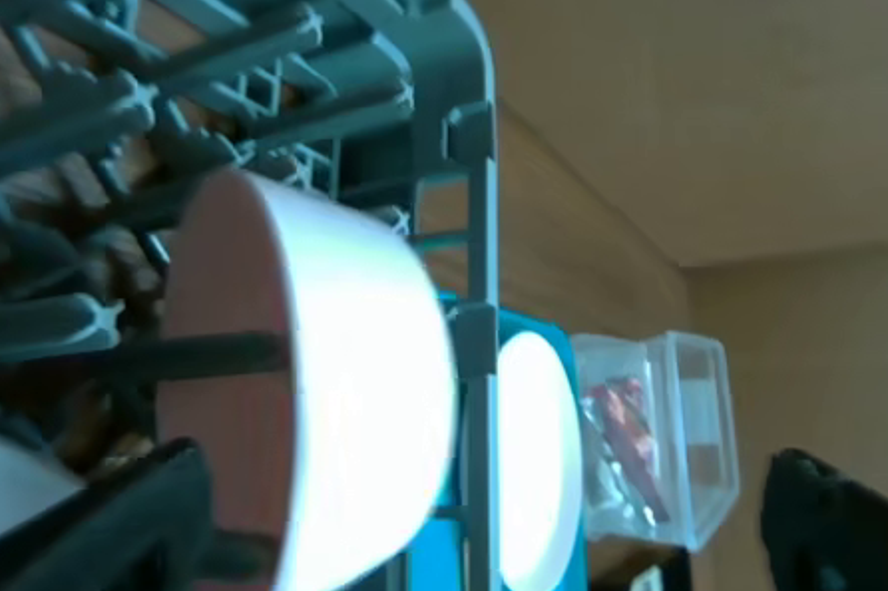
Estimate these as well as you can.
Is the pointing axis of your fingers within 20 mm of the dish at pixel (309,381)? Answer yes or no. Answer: No
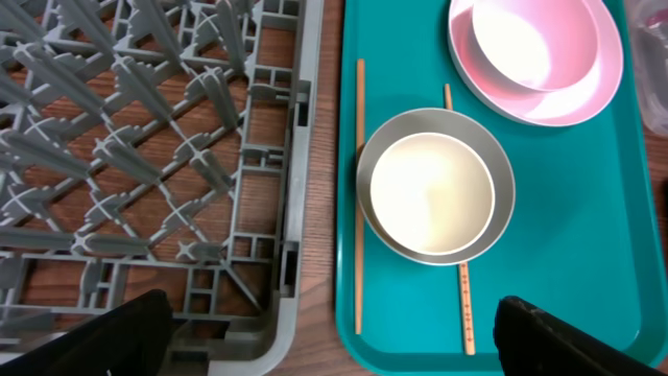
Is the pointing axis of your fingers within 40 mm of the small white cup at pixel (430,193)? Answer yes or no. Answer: No
